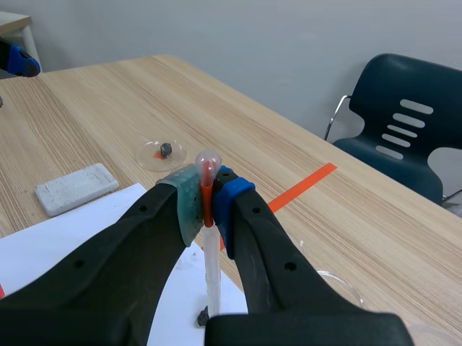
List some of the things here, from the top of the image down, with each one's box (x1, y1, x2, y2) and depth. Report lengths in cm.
dark green plastic chair: [324, 54, 462, 205], 103.8 cm
clear petri dish: [136, 140, 186, 172], 51.1 cm
dark small stone: [160, 143, 172, 159], 50.1 cm
white rectangular eraser: [35, 163, 119, 217], 39.9 cm
white paper sheet: [0, 184, 247, 346], 33.7 cm
clear petri dish: [317, 269, 367, 309], 36.0 cm
dark small stone: [197, 306, 209, 327], 30.1 cm

